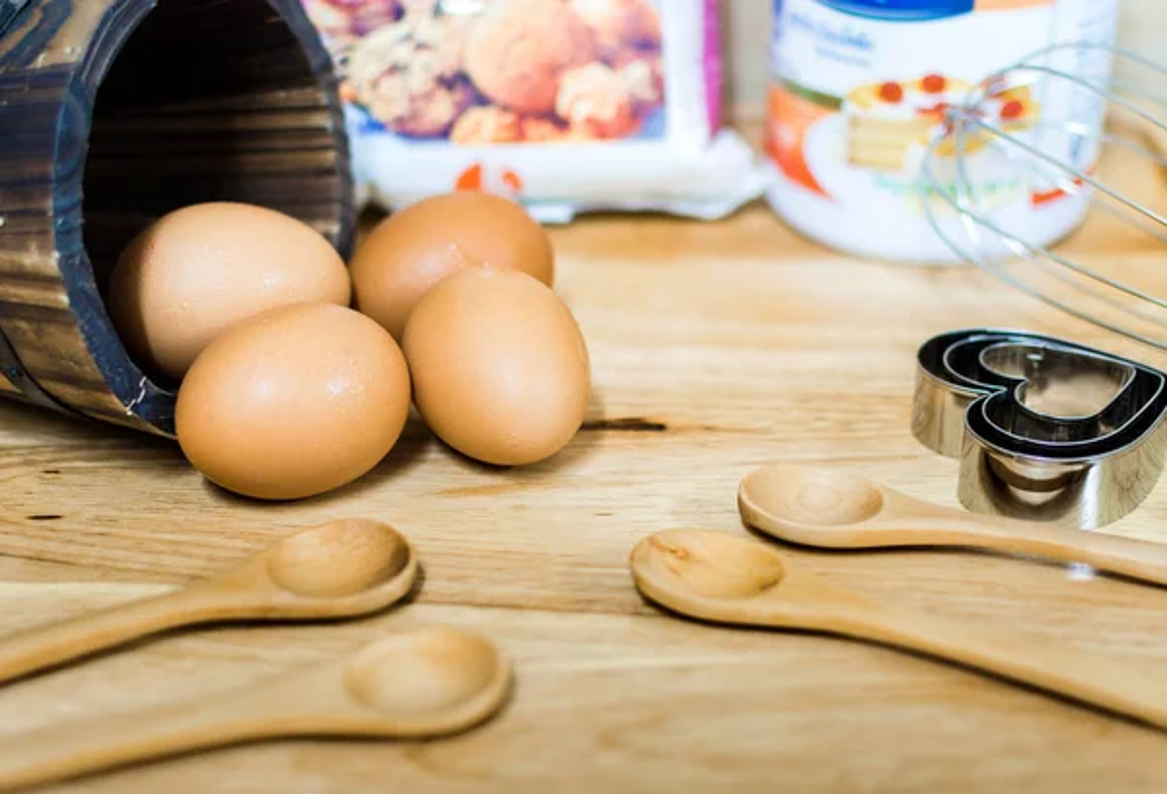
the egg shell at (214, 279) longest visible dimension: 5.5 centimeters.
depth to the egg shell at (214, 279): 46.4 centimeters.
